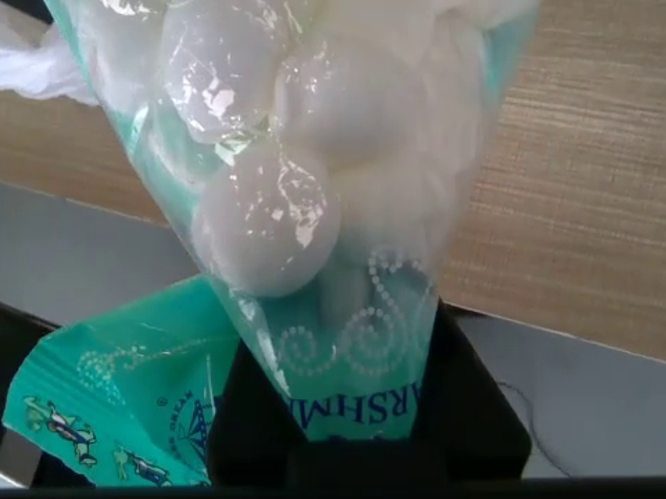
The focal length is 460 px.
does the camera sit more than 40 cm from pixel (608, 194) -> No.
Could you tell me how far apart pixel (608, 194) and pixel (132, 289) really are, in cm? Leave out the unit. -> 119.8
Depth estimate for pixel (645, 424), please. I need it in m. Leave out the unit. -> 1.010
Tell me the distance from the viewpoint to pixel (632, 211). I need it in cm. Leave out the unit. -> 28.5
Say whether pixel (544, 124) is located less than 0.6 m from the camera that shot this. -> Yes.
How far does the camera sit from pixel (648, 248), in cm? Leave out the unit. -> 28.4
